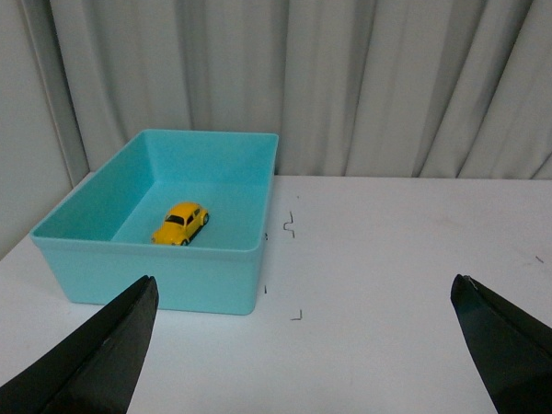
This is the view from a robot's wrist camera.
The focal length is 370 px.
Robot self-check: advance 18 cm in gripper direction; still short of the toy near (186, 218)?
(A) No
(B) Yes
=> B
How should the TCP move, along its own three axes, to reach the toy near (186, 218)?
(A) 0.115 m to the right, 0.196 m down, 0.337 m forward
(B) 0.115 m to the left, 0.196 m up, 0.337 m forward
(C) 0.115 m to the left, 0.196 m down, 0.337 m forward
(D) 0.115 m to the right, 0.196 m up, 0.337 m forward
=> C
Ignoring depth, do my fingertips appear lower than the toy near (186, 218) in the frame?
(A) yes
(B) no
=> A
